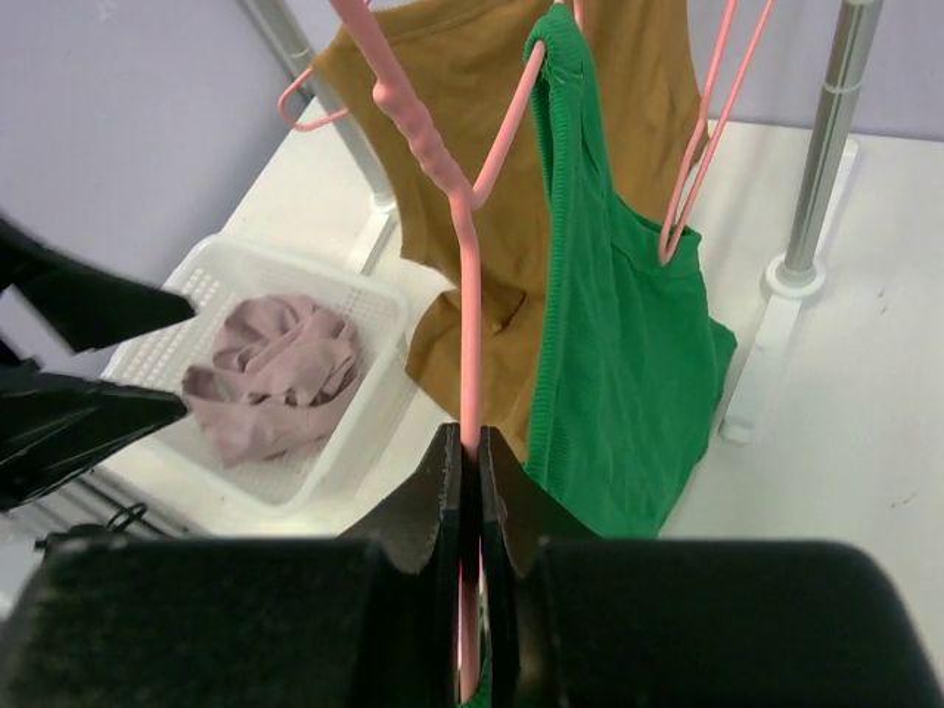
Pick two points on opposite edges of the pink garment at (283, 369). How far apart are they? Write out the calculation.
Real size ≈ 20.1 cm
Opposite edges: (220, 454), (329, 309)
Apparent size = √((329 − 220)² + (454 − 309)²) = 181 px
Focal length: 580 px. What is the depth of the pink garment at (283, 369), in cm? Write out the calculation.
Depth = focal length × real size ÷ apparent size = 580 × 20.1 ÷ 181 = 64.4 cm
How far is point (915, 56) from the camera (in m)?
0.563
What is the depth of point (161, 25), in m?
0.783
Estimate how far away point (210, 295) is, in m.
0.760
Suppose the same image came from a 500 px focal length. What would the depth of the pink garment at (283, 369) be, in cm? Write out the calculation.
Depth = focal length × real size ÷ apparent size = 500 × 20.1 ÷ 181 = 55.5 cm
